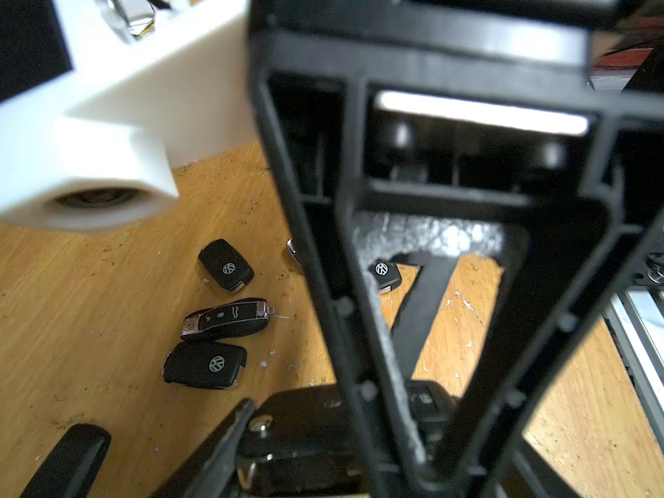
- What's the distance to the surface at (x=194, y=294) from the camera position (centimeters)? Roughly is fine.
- I'd say 30 centimeters.
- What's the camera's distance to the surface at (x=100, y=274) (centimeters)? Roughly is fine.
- I'd say 33 centimeters.
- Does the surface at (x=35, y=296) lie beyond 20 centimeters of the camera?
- Yes
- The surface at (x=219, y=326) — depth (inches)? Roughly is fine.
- Depth: 10 inches.
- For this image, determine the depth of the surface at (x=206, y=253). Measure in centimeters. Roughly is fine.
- The surface at (x=206, y=253) sits about 30 centimeters away.
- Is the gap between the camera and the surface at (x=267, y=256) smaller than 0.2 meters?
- No
